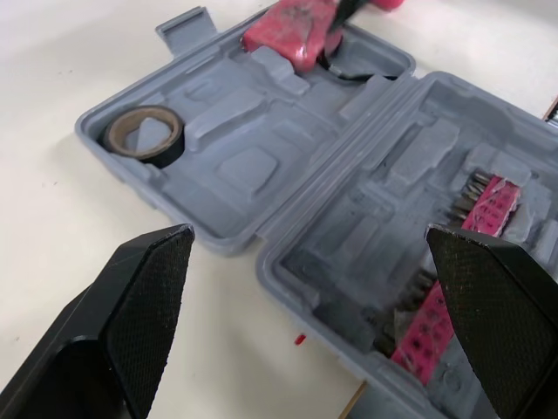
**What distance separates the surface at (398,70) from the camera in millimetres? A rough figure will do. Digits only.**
246

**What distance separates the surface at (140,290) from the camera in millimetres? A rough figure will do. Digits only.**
66

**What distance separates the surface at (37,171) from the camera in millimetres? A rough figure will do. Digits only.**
186

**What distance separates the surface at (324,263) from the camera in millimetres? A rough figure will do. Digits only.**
166

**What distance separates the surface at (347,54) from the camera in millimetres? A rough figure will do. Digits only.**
257

